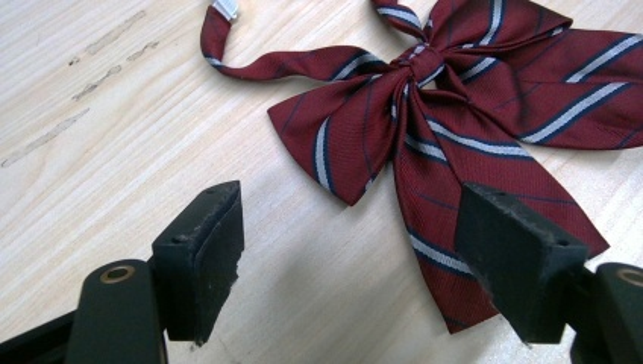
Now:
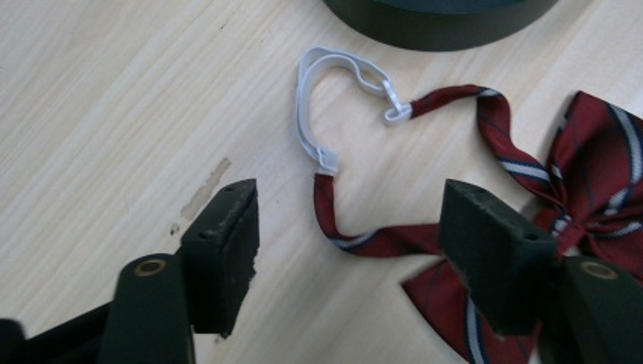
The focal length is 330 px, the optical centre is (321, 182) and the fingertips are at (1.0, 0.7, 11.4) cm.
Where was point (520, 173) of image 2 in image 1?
[393, 15]
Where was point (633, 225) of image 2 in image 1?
[488, 59]
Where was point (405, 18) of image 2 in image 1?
out of view
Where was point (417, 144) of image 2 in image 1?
[314, 9]
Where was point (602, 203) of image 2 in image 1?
[462, 41]
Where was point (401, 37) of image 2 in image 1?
out of view
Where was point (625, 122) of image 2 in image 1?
out of view
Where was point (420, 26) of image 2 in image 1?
out of view
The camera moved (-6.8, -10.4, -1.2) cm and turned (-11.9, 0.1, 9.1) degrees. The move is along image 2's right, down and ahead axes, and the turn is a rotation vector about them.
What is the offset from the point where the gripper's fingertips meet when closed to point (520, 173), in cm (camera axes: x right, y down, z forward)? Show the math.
In image 1: (393, 15)
Lens distortion: small
Without the rotation = (393, 15) rotated by (11.9, -0.1, -9.1) degrees = (366, -94)
Shift in y = -94 - 173 = -267 px
Pixels from centre = -94 - 182 = -276 px
Depth = (focal length · move down - pixels from centre · move ahead) / shift = (330 · (-10.4) - (-276) · (-1.2)) / (-267) = (-3432 - 331.2) / (-267) = -3763.2 / (-267) = 14.1 cm
Right of the camera = (x - centre x) · depth / focal length = (520 - 321) · 14.1 / 330 = 8.5 cm
Down from the camera = (y - centre y) · depth / focal length = (173 - 182) · 14.1 / 330 = -0.4 cm
Offset = (right, down, depth) - fingertips = (8.5, -0.4, 14.1) - (1.0, 0.7, 11.4) = (7.5, -1.1, 2.7) cm
Between the fingers? no
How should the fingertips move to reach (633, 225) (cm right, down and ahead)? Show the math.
In image 1: (488, 59)
Lens distortion: small
Without the rotation = (488, 59) rotated by (11.9, -0.1, -9.1) degrees = (477, -56)
Shift in y = -56 - 225 = -281 px
Pixels from centre = -56 - 182 = -238 px
Depth = (focal length · move down - pixels from centre · move ahead) / shift = (330 · (-10.4) - (-238) · (-1.2)) / (-281) = (-3432 - 285.6) / (-281) = -3717.6 / (-281) = 13.2 cm
Right of the camera = (x - centre x) · depth / focal length = (633 - 321) · 13.2 / 330 = 12.5 cm
Down from the camera = (y - centre y) · depth / focal length = (225 - 182) · 13.2 / 330 = 1.7 cm
Offset = (right, down, depth) - fingertips = (12.5, 1.7, 13.2) - (1.0, 0.7, 11.4) = (11.5, 1.0, 1.8) cm
Between the fingers? no
